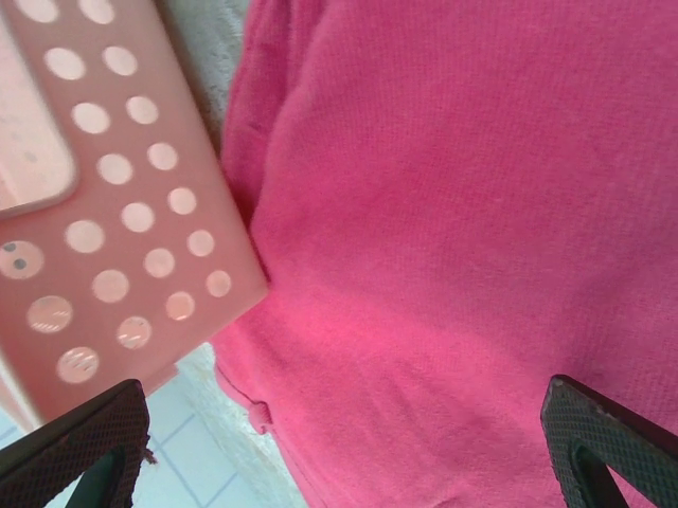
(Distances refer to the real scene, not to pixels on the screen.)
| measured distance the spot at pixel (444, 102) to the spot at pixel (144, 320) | 10 cm. |
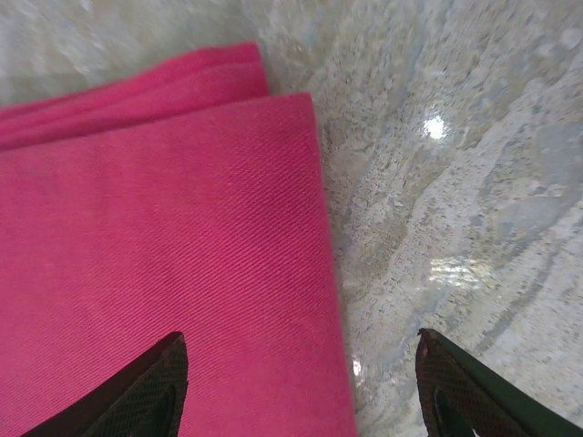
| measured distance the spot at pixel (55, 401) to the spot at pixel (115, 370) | 4 cm. |
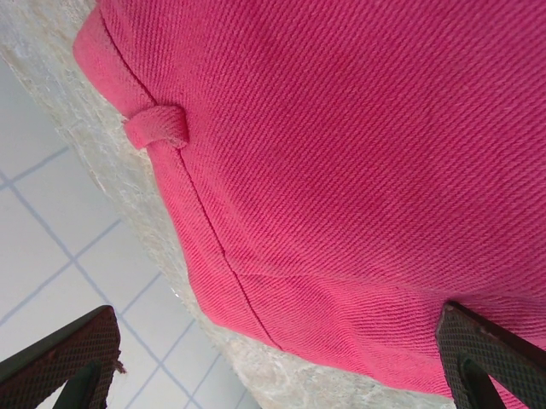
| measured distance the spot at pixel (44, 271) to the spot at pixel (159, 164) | 19 cm. |
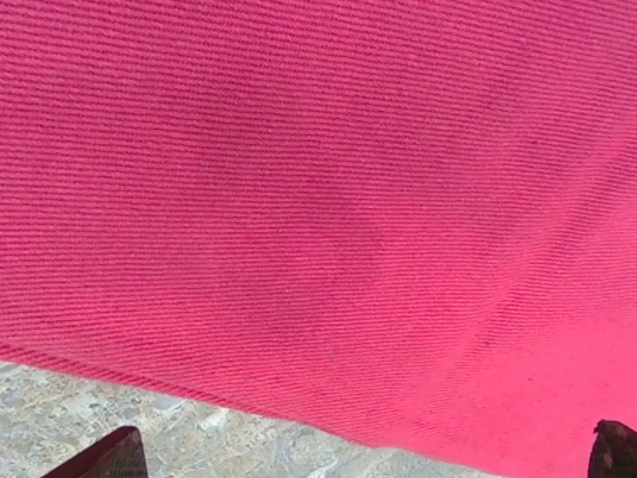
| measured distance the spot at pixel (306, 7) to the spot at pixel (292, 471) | 14 cm. |
